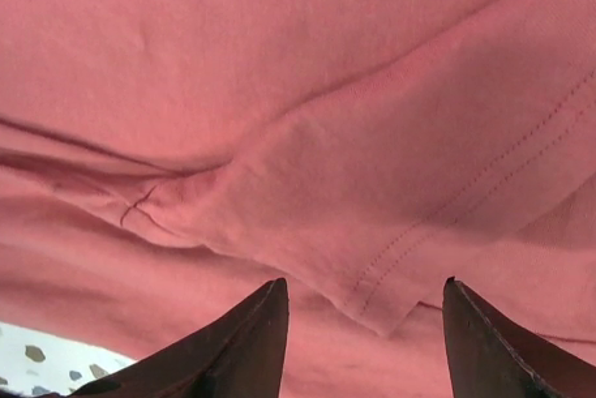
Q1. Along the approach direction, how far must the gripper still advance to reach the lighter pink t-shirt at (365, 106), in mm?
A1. 43 millimeters more.

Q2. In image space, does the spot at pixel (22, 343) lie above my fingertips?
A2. No.

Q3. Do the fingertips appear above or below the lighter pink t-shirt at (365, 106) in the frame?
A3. In the frame, the fingertips are below the lighter pink t-shirt at (365, 106).

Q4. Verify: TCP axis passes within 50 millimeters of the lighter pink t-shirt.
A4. yes

